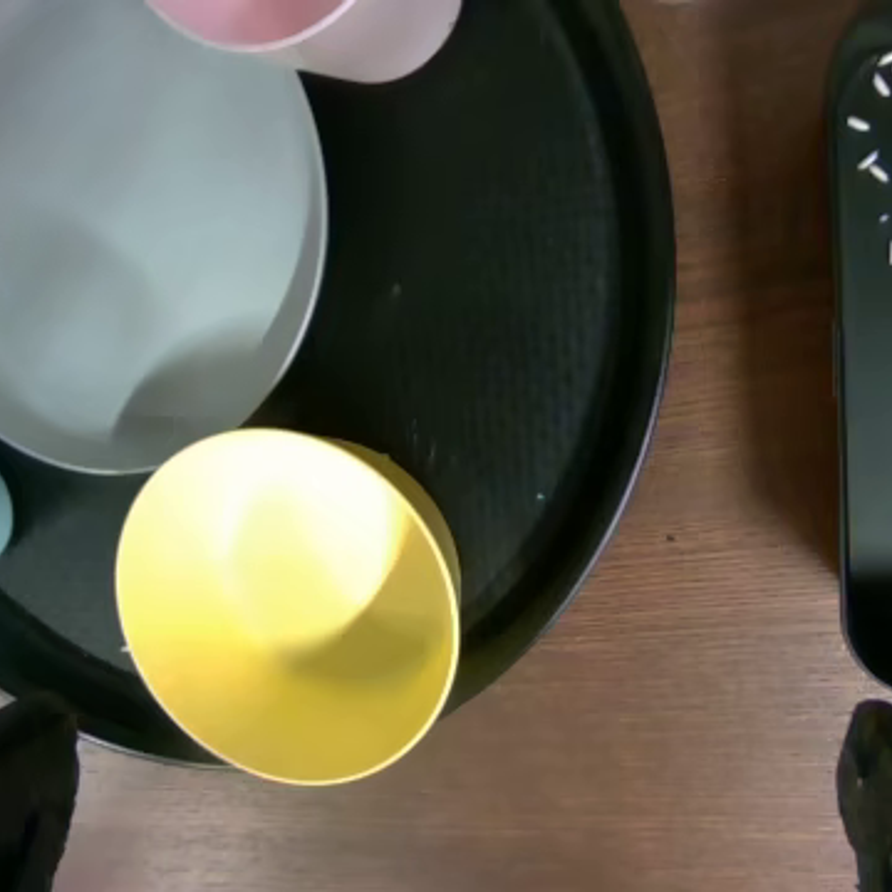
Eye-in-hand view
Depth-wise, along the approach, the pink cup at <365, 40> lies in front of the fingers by 15.7 cm.
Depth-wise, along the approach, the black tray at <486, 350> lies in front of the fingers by 18.8 cm.
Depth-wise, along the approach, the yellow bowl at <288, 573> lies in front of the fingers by 18.2 cm.
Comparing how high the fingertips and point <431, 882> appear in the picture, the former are higher.
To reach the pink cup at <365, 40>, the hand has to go left.
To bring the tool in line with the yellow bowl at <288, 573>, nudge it left.
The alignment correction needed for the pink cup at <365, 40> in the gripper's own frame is 2.4 cm to the left and 8.0 cm up.
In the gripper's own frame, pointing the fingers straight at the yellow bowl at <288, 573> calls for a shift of 6.3 cm to the left and 9.8 cm down.
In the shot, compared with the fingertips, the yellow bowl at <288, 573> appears higher.
